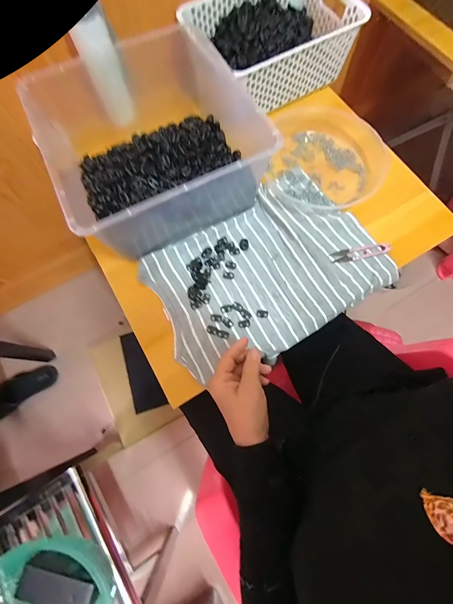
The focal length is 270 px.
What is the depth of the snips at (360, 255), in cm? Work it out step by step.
Opposite edges: (329, 259), (390, 248)
Actual size: about 10.6 cm
Size in pixels = sqrt((390 - 329)^2 + (259 - 248)^2) = 62 px
Distance = focal length * actual size / size in pixels = 270 * 10.6 / 62 = 46.2 cm
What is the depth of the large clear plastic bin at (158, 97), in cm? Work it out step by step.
Opposite edges: (63, 215), (277, 131)
Actual size: about 38.0 cm
Size in pixels = sqrt((277 - 63)^2 + (215 - 131)^2) = 230 px
Distance = focal length * actual size / size in pixels = 270 * 38.0 / 230 = 44.6 cm
